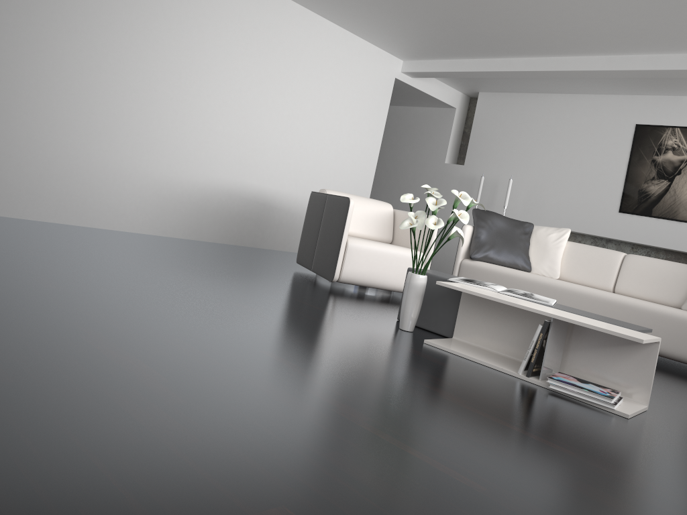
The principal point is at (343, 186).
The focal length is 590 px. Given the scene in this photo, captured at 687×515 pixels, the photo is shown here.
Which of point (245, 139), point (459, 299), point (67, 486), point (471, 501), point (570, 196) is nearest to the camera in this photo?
point (67, 486)

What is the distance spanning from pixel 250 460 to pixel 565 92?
6722mm

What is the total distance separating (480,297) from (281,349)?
4.22ft

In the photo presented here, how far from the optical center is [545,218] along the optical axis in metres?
7.07

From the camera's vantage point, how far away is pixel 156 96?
197 inches

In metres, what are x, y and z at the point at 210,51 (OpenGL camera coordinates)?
(-1.19, 1.21, -5.32)

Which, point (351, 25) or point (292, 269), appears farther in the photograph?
point (351, 25)

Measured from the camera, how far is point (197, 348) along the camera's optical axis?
6.64 ft

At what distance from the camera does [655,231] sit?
624 centimetres

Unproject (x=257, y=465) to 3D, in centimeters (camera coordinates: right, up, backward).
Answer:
(-18, -59, -126)

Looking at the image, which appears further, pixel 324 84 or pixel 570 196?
pixel 570 196

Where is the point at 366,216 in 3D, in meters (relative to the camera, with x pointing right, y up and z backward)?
(0.19, -0.24, -4.85)

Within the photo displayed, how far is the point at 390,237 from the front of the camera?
4.90 metres

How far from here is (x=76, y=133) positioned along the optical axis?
4570 mm

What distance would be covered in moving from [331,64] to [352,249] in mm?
2862

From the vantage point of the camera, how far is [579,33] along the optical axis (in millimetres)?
5168

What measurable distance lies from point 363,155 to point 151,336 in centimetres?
507

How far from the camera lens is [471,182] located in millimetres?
7833

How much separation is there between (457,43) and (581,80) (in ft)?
4.97

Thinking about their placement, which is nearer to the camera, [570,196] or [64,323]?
[64,323]

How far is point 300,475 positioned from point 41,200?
154 inches

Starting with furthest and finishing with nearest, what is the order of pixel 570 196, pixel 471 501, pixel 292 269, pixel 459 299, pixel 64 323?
pixel 570 196 → pixel 292 269 → pixel 459 299 → pixel 64 323 → pixel 471 501

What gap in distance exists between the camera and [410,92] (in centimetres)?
780
